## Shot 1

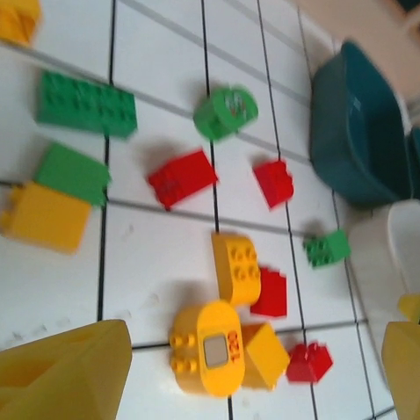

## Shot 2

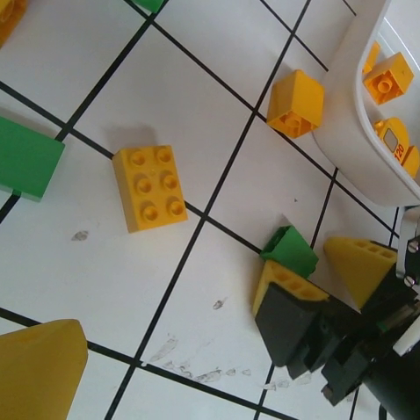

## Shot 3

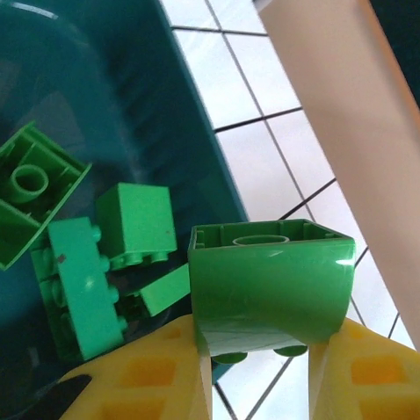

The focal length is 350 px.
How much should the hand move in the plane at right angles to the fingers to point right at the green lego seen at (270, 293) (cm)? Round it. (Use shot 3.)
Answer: 0 centimetres right, 3 centimetres up.
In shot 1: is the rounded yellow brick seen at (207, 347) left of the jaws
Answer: Yes.
